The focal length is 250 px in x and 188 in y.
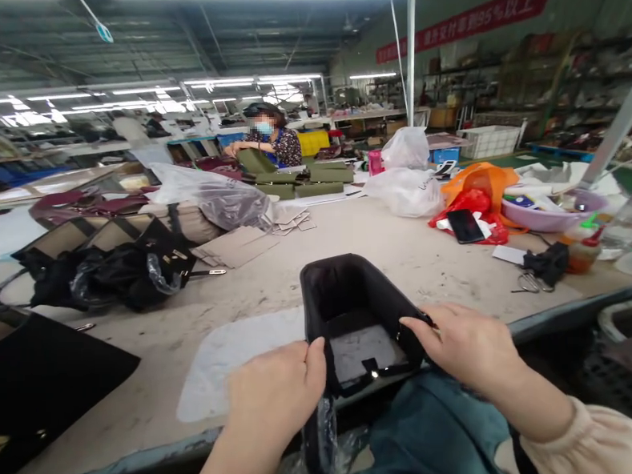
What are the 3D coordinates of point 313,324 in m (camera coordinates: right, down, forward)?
(-0.001, 0.150, 0.331)

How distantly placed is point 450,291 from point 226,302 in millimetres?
552

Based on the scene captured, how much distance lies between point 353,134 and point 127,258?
6.179 m

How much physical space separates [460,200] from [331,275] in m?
0.622

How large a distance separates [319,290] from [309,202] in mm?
861

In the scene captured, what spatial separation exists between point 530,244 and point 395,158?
934 mm

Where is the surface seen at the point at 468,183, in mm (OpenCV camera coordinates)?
(604, -281, 887)

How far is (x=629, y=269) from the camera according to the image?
48.7 cm

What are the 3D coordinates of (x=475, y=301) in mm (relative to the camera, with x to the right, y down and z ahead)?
(367, 196, 518)

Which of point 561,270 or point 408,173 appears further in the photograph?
point 408,173

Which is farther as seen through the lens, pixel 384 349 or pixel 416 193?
pixel 416 193

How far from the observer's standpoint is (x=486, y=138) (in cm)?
340.0

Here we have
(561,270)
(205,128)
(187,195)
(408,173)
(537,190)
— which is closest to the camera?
(561,270)

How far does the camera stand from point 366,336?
0.500m

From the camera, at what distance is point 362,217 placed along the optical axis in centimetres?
96.5

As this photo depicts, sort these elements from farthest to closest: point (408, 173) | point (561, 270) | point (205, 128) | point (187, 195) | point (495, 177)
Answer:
point (205, 128) → point (408, 173) → point (187, 195) → point (495, 177) → point (561, 270)

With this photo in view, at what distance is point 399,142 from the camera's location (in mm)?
1277

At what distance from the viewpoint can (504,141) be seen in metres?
3.414

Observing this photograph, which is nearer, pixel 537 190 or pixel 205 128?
pixel 537 190

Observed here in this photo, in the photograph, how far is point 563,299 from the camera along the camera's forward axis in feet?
1.552

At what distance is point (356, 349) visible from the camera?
1.562 feet

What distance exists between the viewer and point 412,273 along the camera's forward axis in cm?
63.9

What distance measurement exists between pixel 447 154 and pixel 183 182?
2176mm
